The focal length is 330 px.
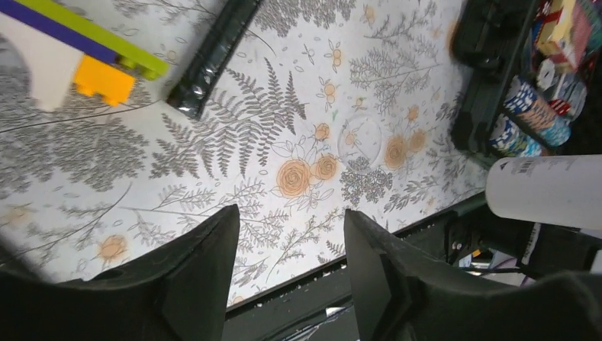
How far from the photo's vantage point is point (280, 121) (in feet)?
1.046

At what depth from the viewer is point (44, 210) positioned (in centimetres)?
23.2

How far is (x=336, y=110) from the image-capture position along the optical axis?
0.351 m

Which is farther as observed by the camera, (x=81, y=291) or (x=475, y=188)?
(x=475, y=188)

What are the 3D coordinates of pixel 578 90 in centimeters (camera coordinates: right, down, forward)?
(41.7, -12.0, 49.6)

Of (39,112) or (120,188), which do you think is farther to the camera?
(120,188)

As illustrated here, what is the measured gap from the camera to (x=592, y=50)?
19.56 inches

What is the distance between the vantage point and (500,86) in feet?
1.359

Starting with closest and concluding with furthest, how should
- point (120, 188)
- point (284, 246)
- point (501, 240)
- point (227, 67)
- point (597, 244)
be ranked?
point (120, 188) → point (227, 67) → point (284, 246) → point (597, 244) → point (501, 240)

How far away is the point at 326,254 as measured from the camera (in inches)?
15.07

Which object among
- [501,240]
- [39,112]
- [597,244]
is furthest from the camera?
[501,240]

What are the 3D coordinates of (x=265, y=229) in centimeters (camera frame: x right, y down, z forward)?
(-3.7, 6.0, 33.3)

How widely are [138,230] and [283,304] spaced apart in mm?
181

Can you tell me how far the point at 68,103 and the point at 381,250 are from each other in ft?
0.792

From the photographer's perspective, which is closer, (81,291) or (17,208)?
(81,291)

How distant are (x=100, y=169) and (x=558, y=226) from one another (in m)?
0.523

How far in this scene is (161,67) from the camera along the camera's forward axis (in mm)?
228

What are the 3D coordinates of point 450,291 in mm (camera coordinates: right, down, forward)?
(25, 20, 55)

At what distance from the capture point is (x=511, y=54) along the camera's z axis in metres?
0.413

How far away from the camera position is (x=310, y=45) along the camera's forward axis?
320 mm

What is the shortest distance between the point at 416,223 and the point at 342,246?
13.5 centimetres

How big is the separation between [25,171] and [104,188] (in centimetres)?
5.0

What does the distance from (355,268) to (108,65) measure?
0.655 feet
